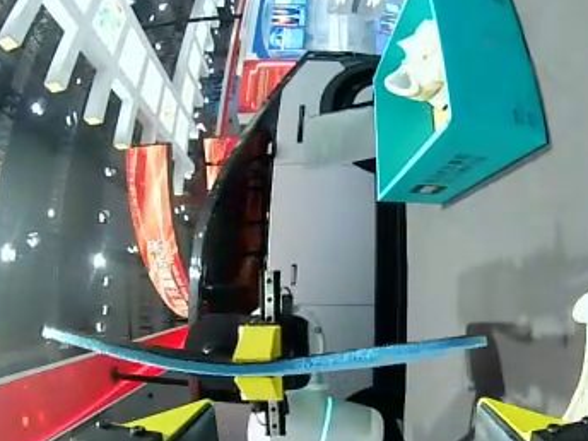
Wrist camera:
### Is the camera closer to pixel (x=474, y=310) than to pixel (x=122, y=320)?
yes

### which one closer to camera, pixel (x=101, y=127) or pixel (x=571, y=142)? Answer in a sentence.
It's pixel (x=571, y=142).

### Could you estimate how far pixel (x=134, y=101) is from the camera? Tell me briefly.
Looks like 6.44 metres.

### What depth does the camera see pixel (x=79, y=192) at? Answer in a sentence.
I'd say 5.43 metres.

### How far is pixel (x=571, y=142) from pixel (x=79, y=192)? Tell me briefly.
About 6.50 metres, straight-line.

